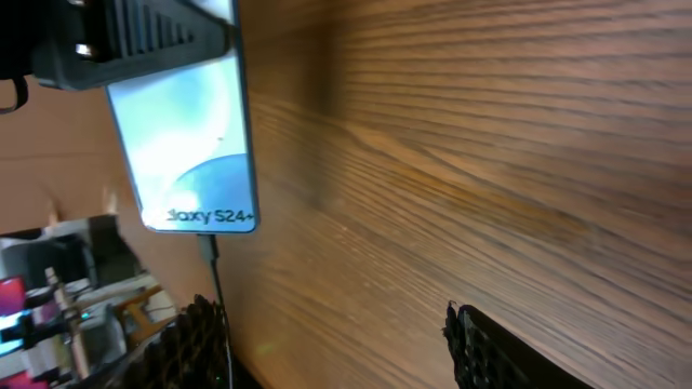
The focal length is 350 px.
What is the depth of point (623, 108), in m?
0.150
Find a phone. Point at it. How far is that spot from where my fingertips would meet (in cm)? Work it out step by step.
Where the fingertips would meet: at (342, 321), depth ~ 9.5 cm
Phone: at (178, 107), depth ~ 19.1 cm
Ahead = object depth - fingertip depth = 19.1 - 9.5 = 9.6 cm
Right of the fingertips ~ -9.0 cm
Down from the fingertips ~ -8.2 cm
Distance = sqrt(ahead**2 + right**2 + down**2) = sqrt(9.6**2 + (-9.0)**2 + (-8.2)**2) = 15.5 cm
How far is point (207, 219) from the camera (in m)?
0.226
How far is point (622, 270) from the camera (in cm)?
16.2
